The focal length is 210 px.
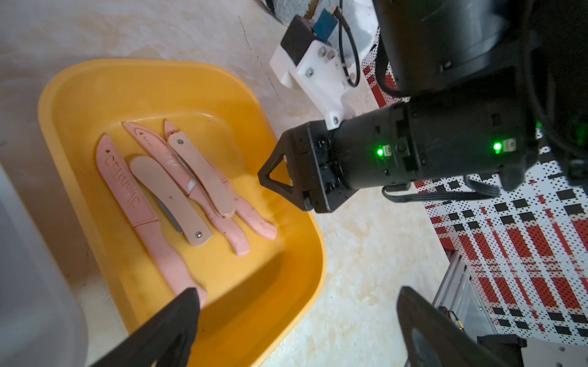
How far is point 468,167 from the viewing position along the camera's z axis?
118 mm

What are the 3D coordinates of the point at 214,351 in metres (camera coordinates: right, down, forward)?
(-0.069, 0.136, 0.176)

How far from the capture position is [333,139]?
0.164 metres

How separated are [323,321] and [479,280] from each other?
54.9 cm

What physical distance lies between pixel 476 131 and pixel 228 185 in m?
0.224

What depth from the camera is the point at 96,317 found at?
0.153 meters

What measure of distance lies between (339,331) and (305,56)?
0.305 metres

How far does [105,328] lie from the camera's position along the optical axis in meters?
0.154

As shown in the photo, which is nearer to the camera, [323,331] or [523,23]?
[523,23]

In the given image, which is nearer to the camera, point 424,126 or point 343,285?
point 424,126

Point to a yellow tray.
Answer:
(159, 66)

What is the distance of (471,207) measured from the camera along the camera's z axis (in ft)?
1.738

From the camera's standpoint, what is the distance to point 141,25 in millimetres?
243

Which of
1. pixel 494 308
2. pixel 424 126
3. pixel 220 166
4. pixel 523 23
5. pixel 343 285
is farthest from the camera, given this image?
pixel 494 308

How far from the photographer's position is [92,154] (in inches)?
7.16

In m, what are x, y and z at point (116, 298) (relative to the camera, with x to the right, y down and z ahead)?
(-0.106, 0.065, 0.121)

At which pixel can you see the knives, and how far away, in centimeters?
[178,191], 20.9 centimeters

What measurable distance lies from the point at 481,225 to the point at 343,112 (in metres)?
0.580

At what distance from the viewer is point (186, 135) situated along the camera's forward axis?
0.769 feet
